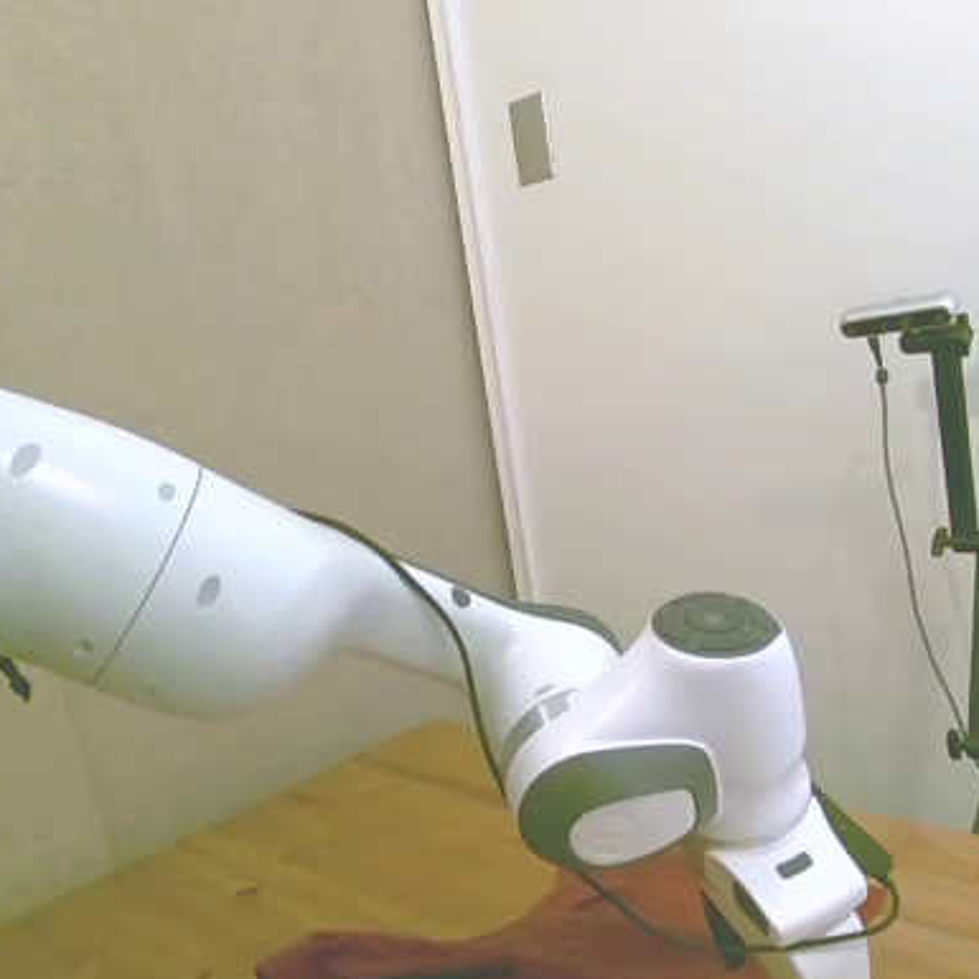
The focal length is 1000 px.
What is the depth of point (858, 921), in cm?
57.3
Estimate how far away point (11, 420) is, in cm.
38.7
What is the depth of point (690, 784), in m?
0.523
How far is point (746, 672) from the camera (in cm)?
51.8
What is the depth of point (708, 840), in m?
0.582
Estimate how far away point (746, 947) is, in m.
0.750
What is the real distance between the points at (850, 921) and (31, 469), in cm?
47.3
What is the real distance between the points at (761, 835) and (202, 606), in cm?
33.5
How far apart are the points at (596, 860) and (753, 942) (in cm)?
16.9
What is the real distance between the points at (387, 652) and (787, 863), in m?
0.260
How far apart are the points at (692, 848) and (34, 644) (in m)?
0.371
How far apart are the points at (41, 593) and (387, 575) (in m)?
0.188
